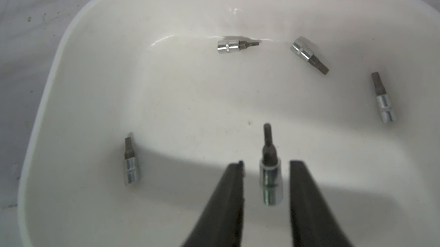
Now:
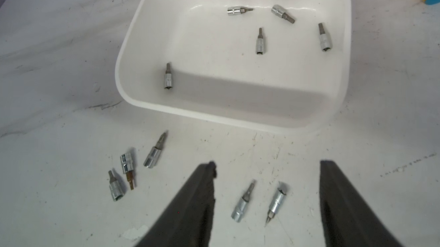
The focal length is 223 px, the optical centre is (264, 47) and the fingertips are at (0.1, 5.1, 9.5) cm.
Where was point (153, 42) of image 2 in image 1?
[97, 103]
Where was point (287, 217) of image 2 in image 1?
out of view
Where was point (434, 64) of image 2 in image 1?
out of view
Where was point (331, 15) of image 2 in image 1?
[396, 62]
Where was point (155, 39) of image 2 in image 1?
[100, 99]
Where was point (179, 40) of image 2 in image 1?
[143, 95]
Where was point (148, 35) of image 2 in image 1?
[84, 95]
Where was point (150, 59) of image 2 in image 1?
[97, 130]
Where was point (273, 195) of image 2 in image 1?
out of view
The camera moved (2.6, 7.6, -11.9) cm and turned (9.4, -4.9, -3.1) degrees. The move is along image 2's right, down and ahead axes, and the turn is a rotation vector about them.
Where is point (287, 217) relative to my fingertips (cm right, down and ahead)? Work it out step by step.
In image 1: out of view, so can't triangulate
Estimated depth ≈ 21.4 cm
Right of the camera ≈ 2.2 cm
Down from the camera ≈ 15.3 cm
Offset = (right, down, depth) - fingertips = (2.2, 15.3, 21.4) - (0.1, 5.1, 9.5) = (2.1, 10.2, 11.9) cm
Between the fingers? no
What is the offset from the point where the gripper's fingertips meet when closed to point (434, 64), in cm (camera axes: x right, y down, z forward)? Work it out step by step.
In image 1: out of view, so can't triangulate
Estimated depth ≈ 23.4 cm
Right of the camera = (x - centre x) * depth / focal length = (434 - 264) * 23.4 / 223 = 17.8 cm
Down from the camera = (y - centre y) * depth / focal length = (64 - 47) * 23.4 / 223 = 1.8 cm
Offset = (right, down, depth) - fingertips = (17.8, 1.8, 23.4) - (0.1, 5.1, 9.5) = (17.7, -3.3, 13.9) cm
Between the fingers? no
